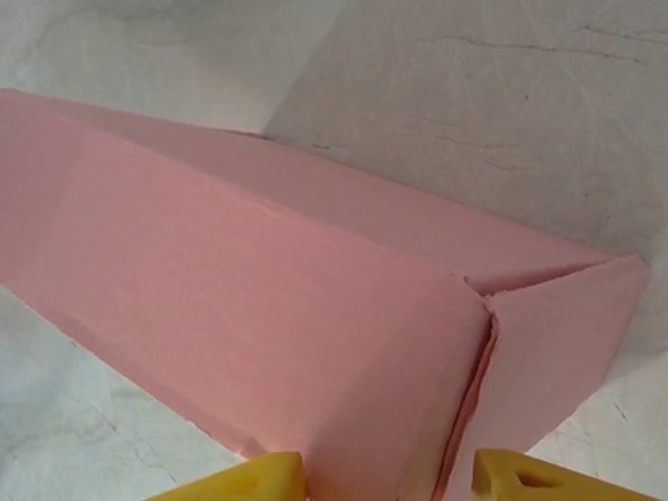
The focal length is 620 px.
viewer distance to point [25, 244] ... 14.4 centimetres
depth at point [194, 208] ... 12.2 centimetres
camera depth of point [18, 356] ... 39.4 centimetres
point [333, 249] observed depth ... 10.3 centimetres
